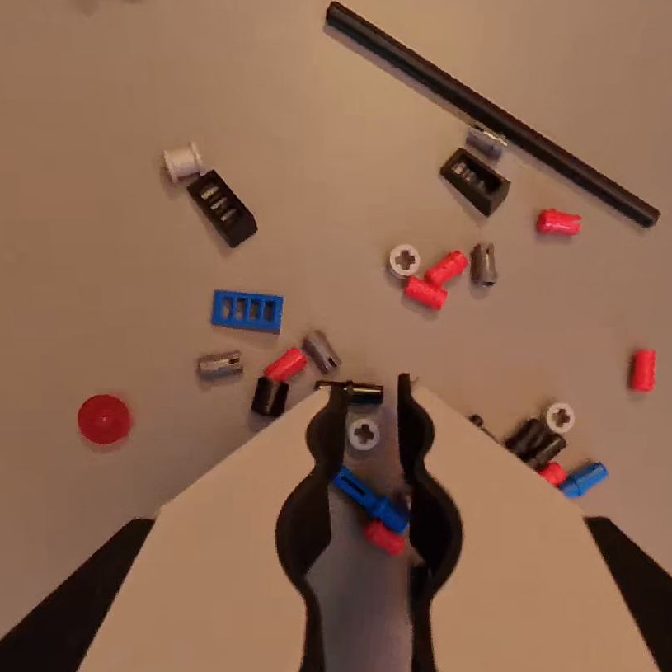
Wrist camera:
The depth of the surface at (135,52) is 17.4 centimeters.
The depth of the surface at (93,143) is 16.9 centimeters.
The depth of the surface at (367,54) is 18.0 centimeters.
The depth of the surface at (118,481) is 15.5 centimeters.
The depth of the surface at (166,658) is 6.9 centimeters.
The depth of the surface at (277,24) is 17.9 centimeters.
